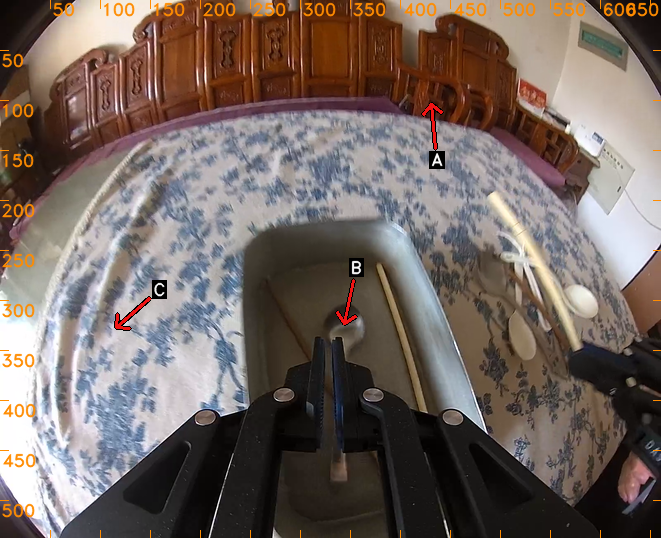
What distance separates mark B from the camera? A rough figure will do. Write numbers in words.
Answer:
Twenty centimetres.
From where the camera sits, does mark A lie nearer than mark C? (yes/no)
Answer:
No.
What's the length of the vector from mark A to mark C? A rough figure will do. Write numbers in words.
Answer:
One hundred seven centimetres.
